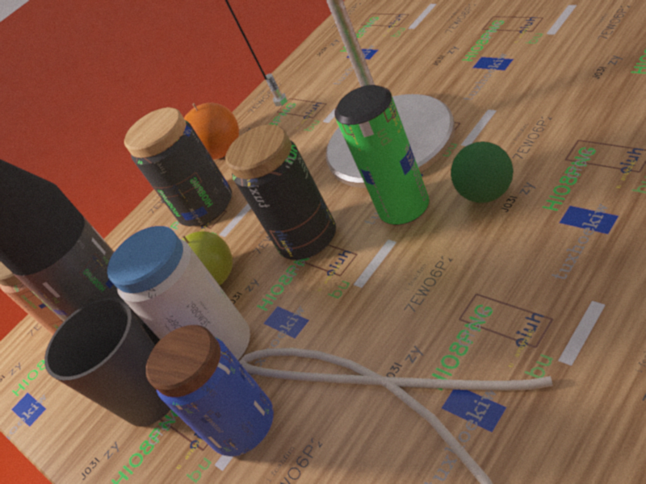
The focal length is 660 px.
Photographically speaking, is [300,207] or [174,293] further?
[300,207]

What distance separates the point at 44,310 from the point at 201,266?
0.756ft

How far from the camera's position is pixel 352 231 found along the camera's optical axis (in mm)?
668

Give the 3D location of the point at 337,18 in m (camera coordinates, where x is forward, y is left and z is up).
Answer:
(0.631, -0.014, 0.213)

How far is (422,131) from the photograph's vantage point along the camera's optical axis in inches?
28.09

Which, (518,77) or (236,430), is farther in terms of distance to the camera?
(518,77)

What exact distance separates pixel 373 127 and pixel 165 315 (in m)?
0.233

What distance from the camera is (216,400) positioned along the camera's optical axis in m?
0.482

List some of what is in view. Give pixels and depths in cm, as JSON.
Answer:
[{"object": "ball", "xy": [481, 172], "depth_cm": 58.7}, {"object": "jar", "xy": [281, 192], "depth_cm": 59.9}, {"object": "can", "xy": [382, 153], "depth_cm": 58.2}]

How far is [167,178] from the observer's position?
714 millimetres

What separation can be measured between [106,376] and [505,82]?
0.518 meters

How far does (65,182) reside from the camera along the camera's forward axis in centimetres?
265.9

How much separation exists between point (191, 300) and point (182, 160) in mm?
217

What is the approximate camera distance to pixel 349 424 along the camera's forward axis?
20.38 inches

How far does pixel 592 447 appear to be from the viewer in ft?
1.437

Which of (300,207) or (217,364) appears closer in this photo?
(217,364)

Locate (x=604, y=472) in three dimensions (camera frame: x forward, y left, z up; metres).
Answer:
(0.425, -0.180, -0.148)

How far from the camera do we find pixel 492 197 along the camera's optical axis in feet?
1.970
